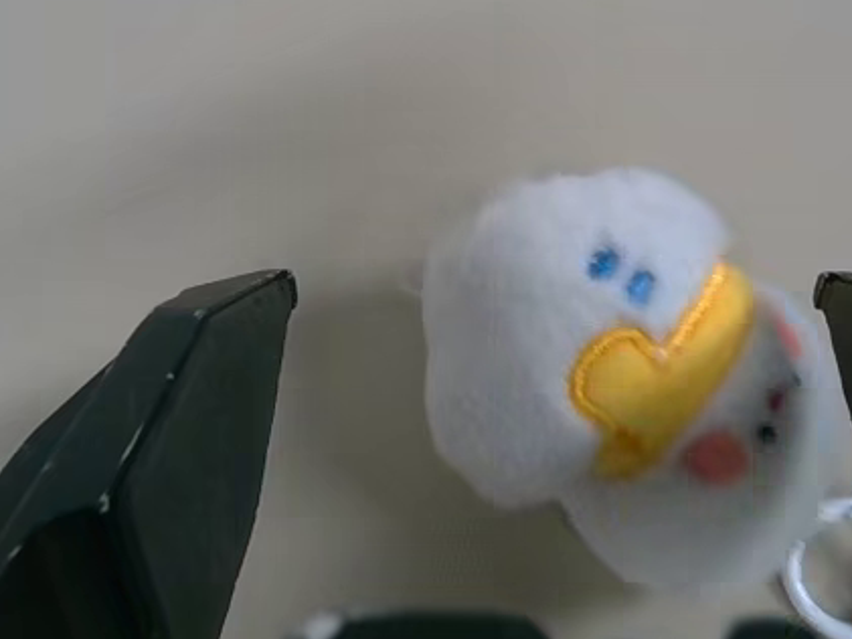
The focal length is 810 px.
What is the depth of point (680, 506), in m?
0.109
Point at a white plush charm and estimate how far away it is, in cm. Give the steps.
Pixel: (624, 367)
Opposite edges: (468, 224), (790, 545)
Span in the image = sqrt((790 - 468)^2 + (545 - 224)^2) = 455 px
Physical span: about 6.4 cm
Depth = focal length * physical span / span in the image = 810 * 6.4 / 455 = 11.4 cm
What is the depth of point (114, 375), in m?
0.071
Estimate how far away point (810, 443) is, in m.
0.110
